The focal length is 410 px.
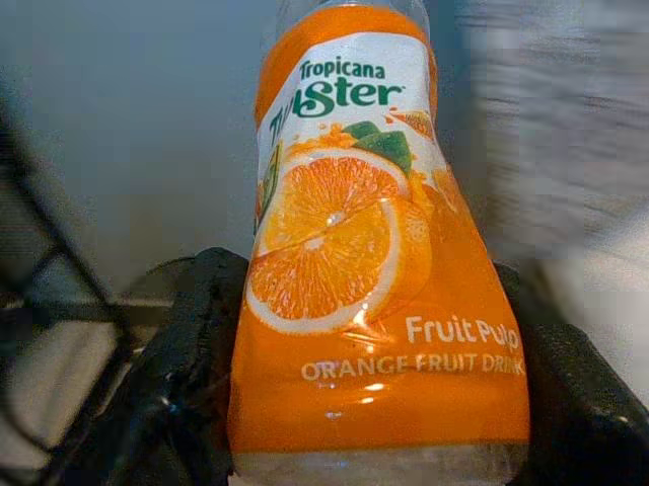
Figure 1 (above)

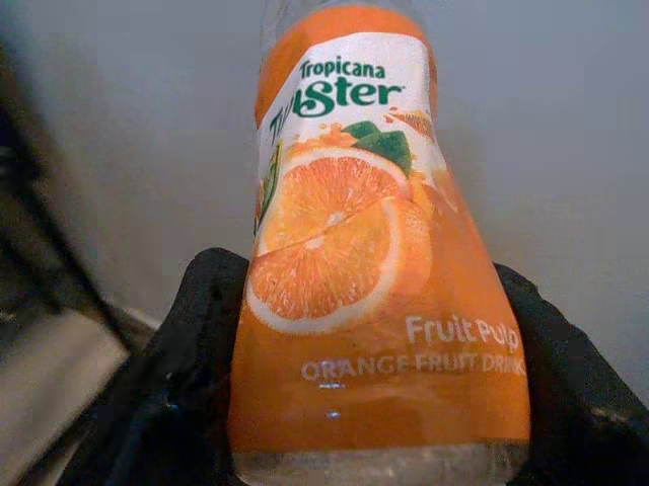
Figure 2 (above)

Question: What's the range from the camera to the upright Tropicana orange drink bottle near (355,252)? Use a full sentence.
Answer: The upright Tropicana orange drink bottle near (355,252) is at a depth of 64mm.

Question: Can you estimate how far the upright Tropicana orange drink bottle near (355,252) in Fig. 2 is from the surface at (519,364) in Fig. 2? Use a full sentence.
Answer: The segment joining the surface at (519,364) in Fig. 2 and the upright Tropicana orange drink bottle near (355,252) in Fig. 2 has a length of 31mm.

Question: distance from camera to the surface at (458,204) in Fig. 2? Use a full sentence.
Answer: The scene depth at the surface at (458,204) in Fig. 2 is 74mm.

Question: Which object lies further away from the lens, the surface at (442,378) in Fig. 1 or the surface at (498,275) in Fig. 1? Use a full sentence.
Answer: For the surface at (442,378) in Fig. 1 versus the surface at (498,275) in Fig. 1, the deeper object is the surface at (498,275) in Fig. 1.

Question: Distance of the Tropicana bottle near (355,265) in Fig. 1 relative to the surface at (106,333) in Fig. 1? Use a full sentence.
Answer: The surface at (106,333) in Fig. 1 and the Tropicana bottle near (355,265) in Fig. 1 are 991mm apart.

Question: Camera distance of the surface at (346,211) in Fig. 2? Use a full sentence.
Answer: Measured from the camera, the surface at (346,211) in Fig. 2 is 68mm away.

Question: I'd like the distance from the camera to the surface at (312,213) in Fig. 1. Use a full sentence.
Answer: The depth of the surface at (312,213) in Fig. 1 is 68mm.

